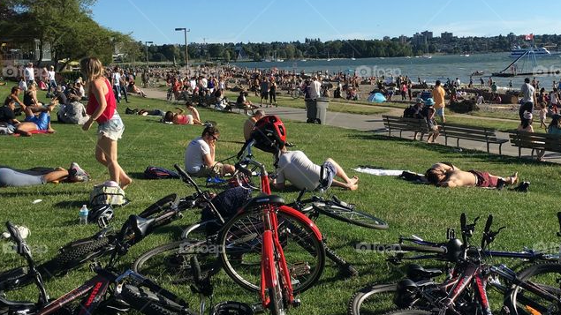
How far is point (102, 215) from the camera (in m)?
6.637
